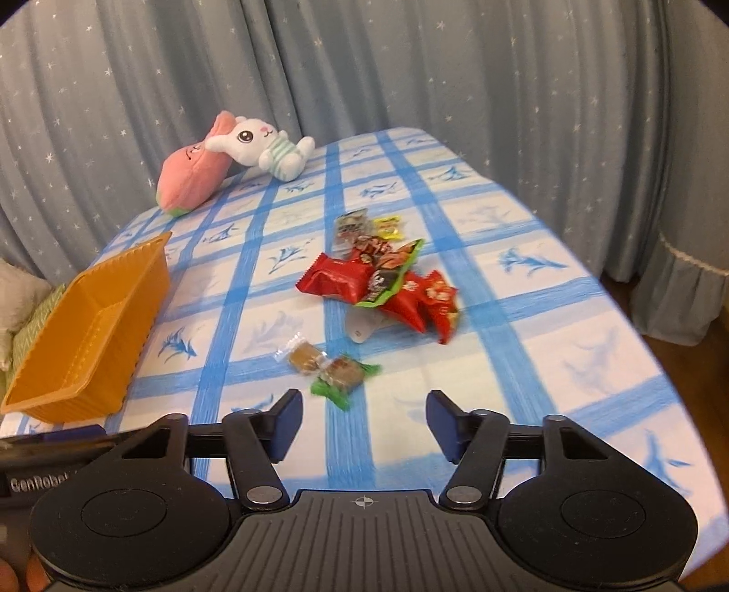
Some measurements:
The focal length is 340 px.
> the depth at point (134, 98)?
Point (134, 98) sits about 61.8 cm away.
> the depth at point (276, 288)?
Point (276, 288) sits about 35.1 cm away.
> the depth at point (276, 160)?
Point (276, 160) sits about 55.4 cm away.
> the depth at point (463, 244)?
Point (463, 244) sits about 33.1 cm away.
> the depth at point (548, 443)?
Point (548, 443) sits about 7.1 cm away.
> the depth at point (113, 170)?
Point (113, 170) sits about 72.9 cm away.
